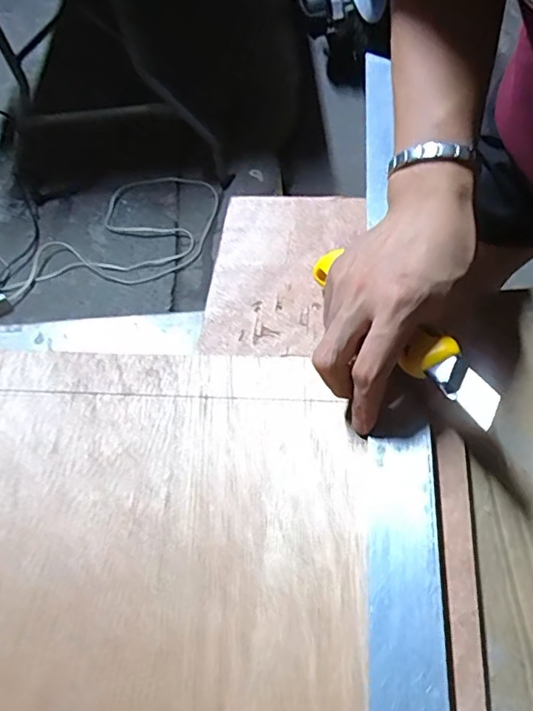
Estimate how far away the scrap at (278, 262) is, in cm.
42.1
